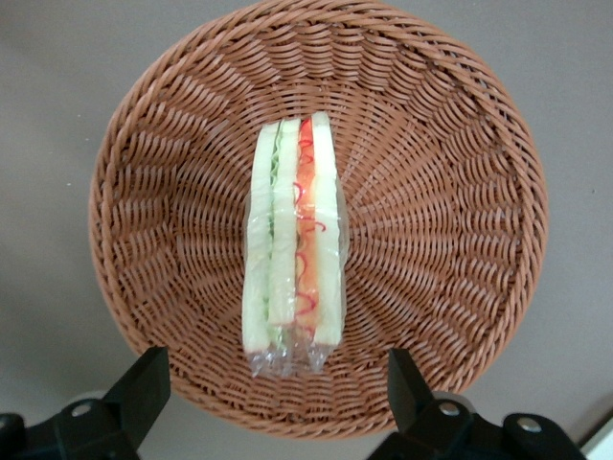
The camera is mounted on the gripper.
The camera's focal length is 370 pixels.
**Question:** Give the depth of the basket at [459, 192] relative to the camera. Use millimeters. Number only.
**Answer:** 270

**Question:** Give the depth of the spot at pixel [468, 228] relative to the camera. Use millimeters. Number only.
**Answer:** 269

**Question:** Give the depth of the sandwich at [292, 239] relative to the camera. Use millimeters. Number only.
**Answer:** 192

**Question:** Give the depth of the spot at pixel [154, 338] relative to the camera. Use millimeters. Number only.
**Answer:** 265

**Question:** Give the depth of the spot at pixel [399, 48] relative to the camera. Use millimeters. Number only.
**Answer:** 216

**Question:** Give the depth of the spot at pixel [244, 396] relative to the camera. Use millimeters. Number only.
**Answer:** 278

